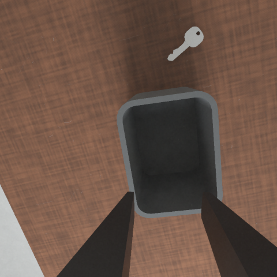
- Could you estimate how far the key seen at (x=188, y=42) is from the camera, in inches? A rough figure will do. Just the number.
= 9
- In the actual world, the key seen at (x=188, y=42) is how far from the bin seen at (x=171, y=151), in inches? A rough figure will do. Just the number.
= 5
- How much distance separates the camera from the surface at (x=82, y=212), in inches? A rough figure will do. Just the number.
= 12
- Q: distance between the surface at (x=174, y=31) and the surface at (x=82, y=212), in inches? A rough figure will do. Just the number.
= 10
